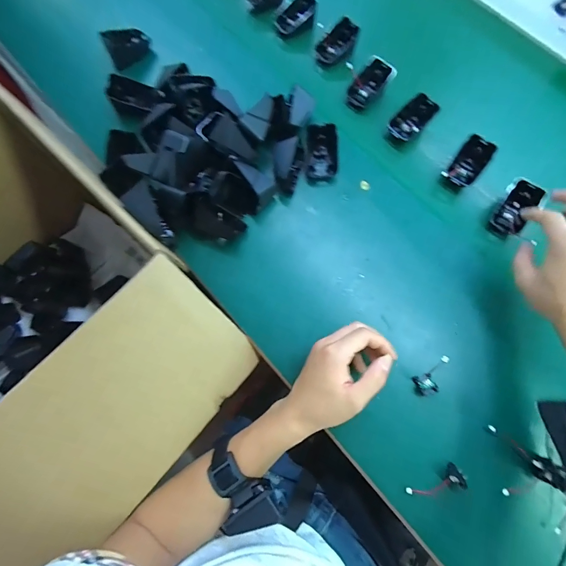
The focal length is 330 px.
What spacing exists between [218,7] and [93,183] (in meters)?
0.461

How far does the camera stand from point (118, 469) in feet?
1.142

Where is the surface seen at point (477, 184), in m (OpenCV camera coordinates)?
(0.484, -0.245, 0.819)

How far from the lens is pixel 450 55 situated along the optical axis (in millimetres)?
761

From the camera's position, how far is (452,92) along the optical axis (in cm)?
78.7

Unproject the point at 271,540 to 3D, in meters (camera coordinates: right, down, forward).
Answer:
(-0.013, 0.298, 0.381)

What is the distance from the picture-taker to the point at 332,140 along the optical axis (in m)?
0.450

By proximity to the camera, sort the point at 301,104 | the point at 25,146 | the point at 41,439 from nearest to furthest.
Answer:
the point at 41,439 < the point at 301,104 < the point at 25,146

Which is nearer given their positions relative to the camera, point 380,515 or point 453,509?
point 453,509

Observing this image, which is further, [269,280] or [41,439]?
[269,280]

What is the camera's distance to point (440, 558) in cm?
35.8

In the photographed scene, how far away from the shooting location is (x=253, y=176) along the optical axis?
16.51 inches

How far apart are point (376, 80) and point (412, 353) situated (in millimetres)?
404

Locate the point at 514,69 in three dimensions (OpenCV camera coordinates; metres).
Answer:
(0.496, -0.458, 0.705)

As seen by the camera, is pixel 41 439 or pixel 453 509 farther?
pixel 453 509

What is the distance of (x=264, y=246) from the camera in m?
0.445

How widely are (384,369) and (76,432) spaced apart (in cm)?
30.9

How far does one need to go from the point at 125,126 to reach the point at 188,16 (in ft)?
0.851

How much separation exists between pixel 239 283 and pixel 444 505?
355 mm

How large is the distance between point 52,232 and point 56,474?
520 mm

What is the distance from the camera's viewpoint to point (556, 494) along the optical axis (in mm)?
356

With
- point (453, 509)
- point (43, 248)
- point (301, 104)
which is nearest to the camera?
point (453, 509)

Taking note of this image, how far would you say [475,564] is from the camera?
1.130 feet
